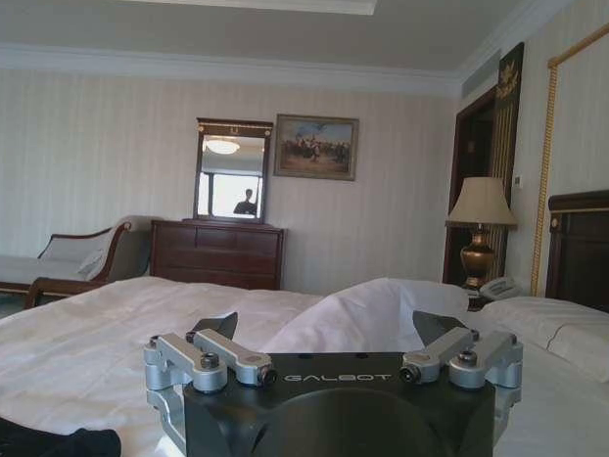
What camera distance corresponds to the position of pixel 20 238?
12.755ft

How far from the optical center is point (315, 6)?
9.164 feet

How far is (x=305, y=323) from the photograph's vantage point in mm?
444

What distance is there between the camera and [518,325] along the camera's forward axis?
154.7cm

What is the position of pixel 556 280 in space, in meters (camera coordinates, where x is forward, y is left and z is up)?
(1.935, -1.276, -0.263)

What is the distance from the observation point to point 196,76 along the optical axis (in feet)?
12.53

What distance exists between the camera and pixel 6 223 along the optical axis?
3.89m

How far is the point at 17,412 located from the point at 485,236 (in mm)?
2482

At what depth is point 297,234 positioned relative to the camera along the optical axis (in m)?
3.83

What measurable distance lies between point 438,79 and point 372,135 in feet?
2.76

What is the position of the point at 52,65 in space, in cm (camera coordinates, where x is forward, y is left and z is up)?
(384.8, 252.5, 163.9)

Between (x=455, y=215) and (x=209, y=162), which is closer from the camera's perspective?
(x=455, y=215)

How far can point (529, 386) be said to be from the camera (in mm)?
1004

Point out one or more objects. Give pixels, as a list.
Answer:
- clothes (59, 446)

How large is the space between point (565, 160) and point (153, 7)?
3.00 meters

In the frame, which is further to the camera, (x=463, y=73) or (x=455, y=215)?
(x=463, y=73)

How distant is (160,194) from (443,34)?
2914 mm

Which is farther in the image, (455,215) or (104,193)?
(104,193)
